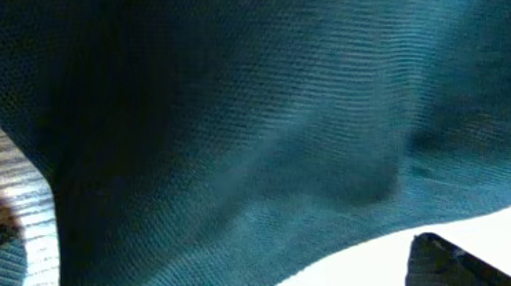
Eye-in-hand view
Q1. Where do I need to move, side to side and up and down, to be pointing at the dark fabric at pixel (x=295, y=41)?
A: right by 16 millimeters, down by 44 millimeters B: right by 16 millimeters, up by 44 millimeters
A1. B: right by 16 millimeters, up by 44 millimeters

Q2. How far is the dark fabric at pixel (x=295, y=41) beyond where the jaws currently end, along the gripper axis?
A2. 9 millimeters

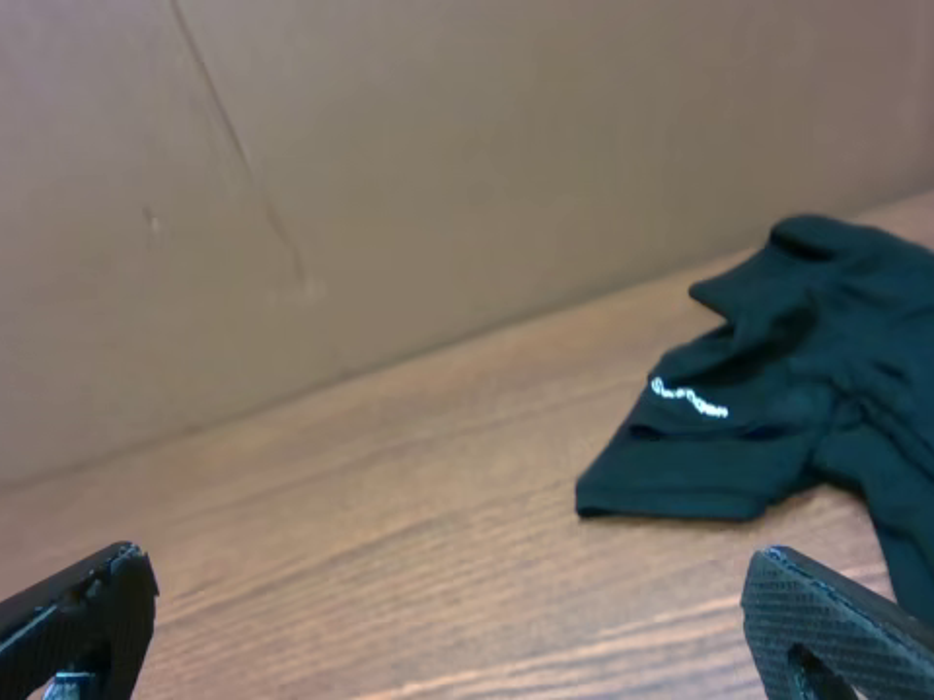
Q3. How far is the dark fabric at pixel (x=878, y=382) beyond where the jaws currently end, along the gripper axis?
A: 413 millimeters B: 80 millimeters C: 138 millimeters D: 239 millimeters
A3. D: 239 millimeters

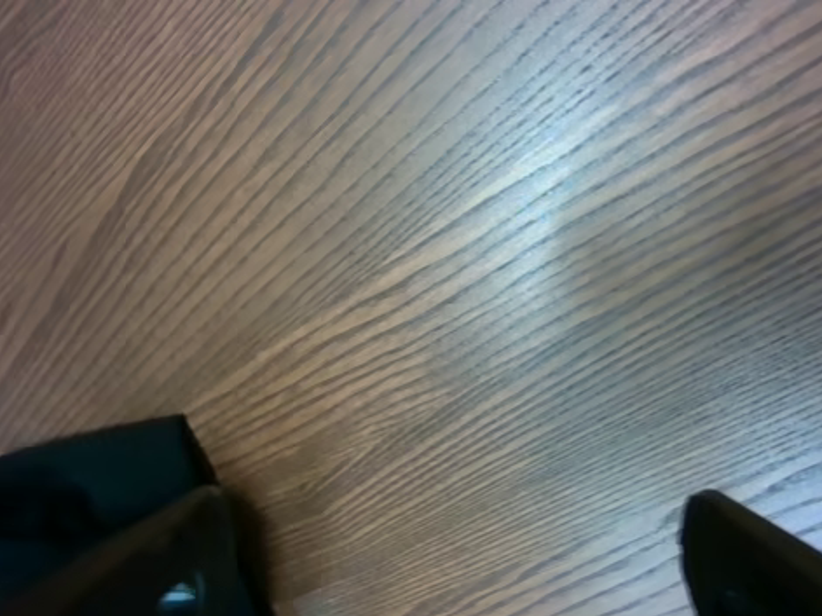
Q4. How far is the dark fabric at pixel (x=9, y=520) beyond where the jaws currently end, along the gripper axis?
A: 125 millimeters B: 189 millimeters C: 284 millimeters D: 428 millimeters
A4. B: 189 millimeters

